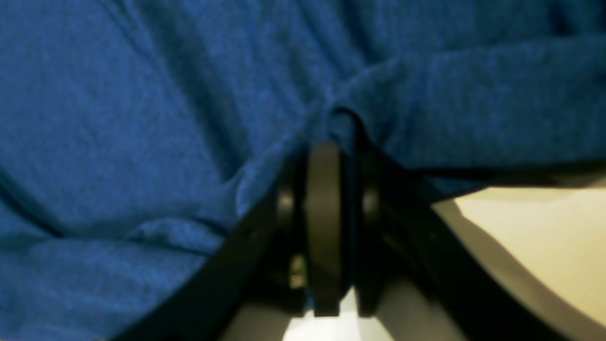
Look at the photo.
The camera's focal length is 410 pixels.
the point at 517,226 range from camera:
0.105 meters
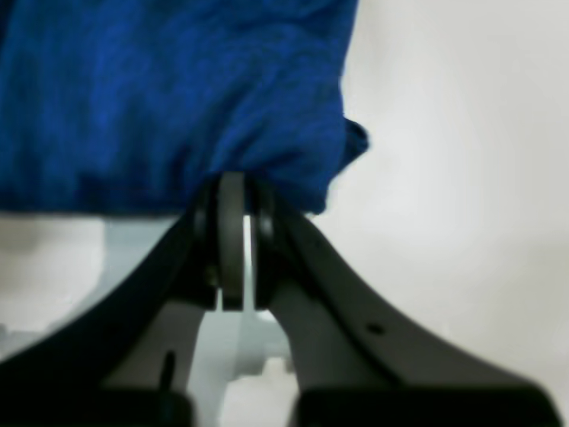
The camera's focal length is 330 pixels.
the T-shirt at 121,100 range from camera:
0.124 meters
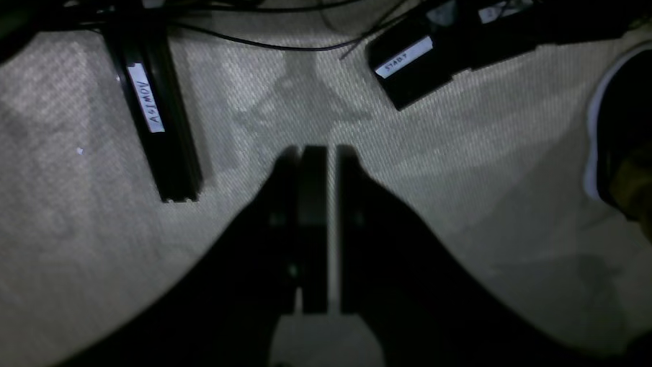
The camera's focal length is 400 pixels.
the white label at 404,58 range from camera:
0.553 meters
